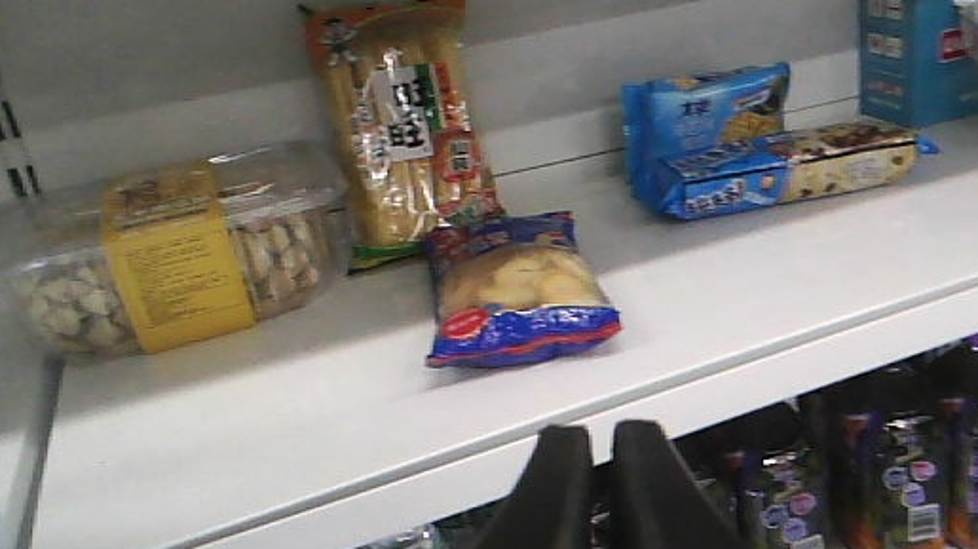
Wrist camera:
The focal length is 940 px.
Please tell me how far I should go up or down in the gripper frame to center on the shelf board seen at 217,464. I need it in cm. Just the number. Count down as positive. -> 21.4
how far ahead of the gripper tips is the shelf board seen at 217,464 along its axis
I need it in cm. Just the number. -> 33.2
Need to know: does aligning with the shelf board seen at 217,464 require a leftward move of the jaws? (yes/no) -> yes
